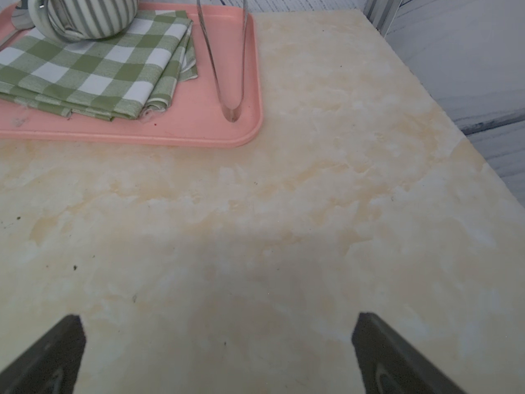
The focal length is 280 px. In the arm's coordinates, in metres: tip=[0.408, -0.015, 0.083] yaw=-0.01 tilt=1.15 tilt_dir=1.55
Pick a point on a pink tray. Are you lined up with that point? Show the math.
Pink tray: pixel (88, 132)
Spot straight below the gripper: (220, 351)
Gap right in the image ≈ -0.110 m
Gap up in the image ≈ 0.138 m
Image right, in the arm's axes = (cos(yaw), sin(yaw)) = (cos(-0.01), sin(-0.01)) = (1.000, -0.010)
Image up, in the arm's axes = (-sin(yaw), cos(yaw)) = (0.010, 1.000)
Move = gap right × image right + gap up × image up = -0.110 × (1.000, -0.010) + 0.138 × (0.010, 1.000) = (-0.109, 0.139) m
New position = tip + move = (0.408, -0.015) + (-0.109, 0.139) = (0.299, 0.124) m
Length of the move = √((-0.109)² + 0.139²) = 0.177 m
Lined up (within 0.02 m)? 0.177 ≥ 0.02, so no
